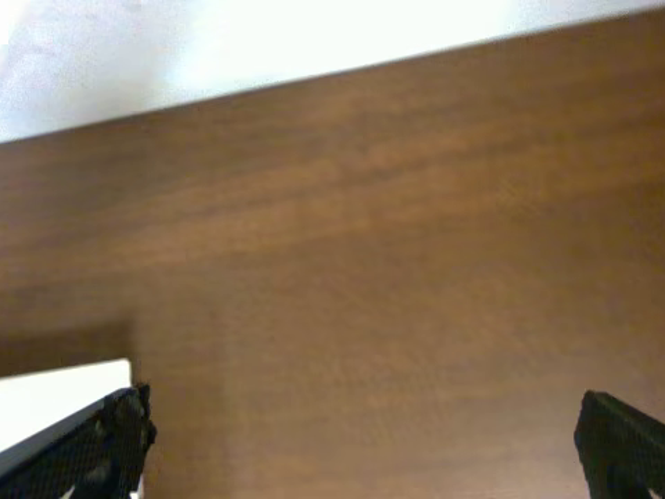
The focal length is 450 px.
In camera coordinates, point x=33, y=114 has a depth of forty-three centimetres.
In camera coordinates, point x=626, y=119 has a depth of thirty-five centimetres.
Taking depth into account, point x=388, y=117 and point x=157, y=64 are twenty centimetres apart.
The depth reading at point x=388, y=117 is thirty-nine centimetres.
